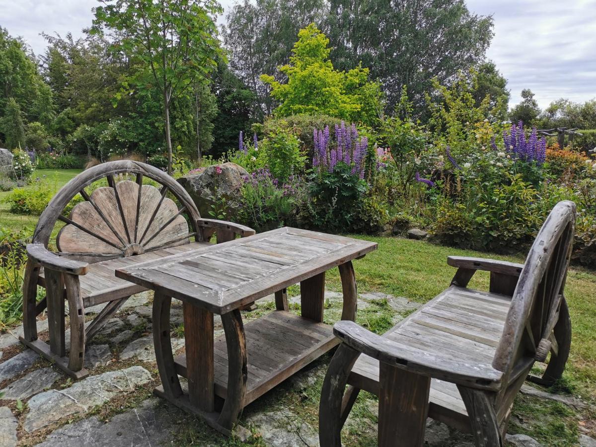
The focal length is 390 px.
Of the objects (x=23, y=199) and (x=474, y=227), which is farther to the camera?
(x=23, y=199)

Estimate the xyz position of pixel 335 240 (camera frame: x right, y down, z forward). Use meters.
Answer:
(0.25, 0.11, 2.59)

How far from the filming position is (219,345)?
229 cm

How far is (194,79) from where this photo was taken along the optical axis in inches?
232

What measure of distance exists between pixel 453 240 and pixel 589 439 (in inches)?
140

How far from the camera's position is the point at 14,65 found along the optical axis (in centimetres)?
2444

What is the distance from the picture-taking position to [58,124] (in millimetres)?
21906

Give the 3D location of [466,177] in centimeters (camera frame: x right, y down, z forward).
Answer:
(236, -65, 543)

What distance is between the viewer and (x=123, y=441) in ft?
5.69

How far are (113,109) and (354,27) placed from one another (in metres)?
14.0

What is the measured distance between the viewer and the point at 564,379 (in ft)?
7.19

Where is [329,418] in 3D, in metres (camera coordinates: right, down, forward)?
(0.12, 0.73, 1.45)

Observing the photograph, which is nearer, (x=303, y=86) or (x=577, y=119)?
(x=303, y=86)

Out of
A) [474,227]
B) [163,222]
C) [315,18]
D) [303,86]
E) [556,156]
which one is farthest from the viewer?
[315,18]

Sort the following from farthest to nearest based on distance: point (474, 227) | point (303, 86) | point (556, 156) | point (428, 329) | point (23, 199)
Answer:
point (303, 86) → point (556, 156) → point (23, 199) → point (474, 227) → point (428, 329)

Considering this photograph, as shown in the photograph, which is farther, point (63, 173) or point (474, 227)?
point (63, 173)

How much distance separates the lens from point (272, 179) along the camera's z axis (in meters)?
6.21

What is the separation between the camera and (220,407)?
1.94m

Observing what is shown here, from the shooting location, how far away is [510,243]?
15.6 feet

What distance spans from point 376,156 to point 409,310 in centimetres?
383

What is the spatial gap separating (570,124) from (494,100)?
451 centimetres

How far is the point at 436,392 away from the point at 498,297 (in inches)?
34.4

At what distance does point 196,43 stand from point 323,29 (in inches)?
789
